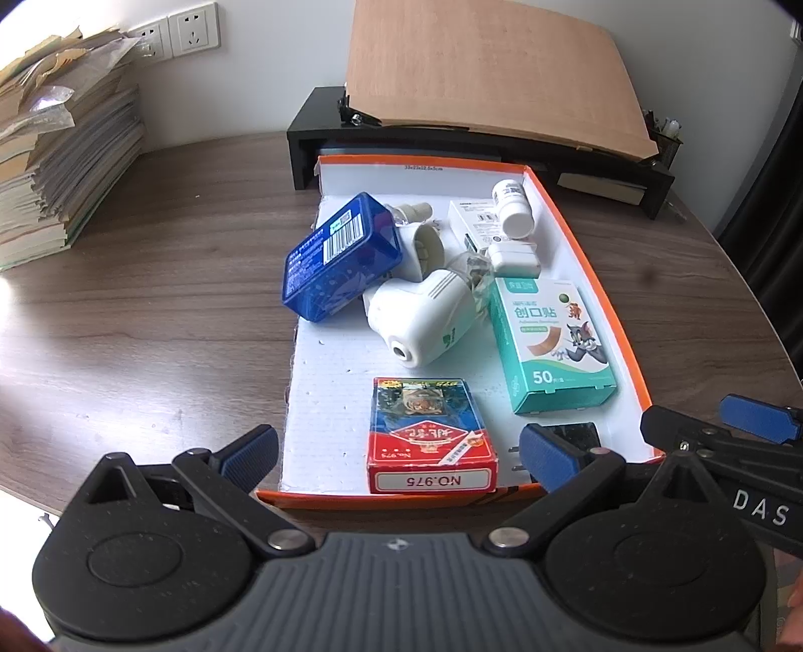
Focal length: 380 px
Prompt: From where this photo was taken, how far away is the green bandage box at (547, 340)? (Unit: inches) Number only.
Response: 9.3

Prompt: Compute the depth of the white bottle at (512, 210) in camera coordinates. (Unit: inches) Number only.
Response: 11.4

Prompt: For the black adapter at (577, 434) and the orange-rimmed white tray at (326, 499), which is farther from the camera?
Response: black adapter

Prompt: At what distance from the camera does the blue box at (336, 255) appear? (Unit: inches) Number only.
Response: 9.3

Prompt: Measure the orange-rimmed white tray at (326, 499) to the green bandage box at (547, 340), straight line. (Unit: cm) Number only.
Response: 16.8

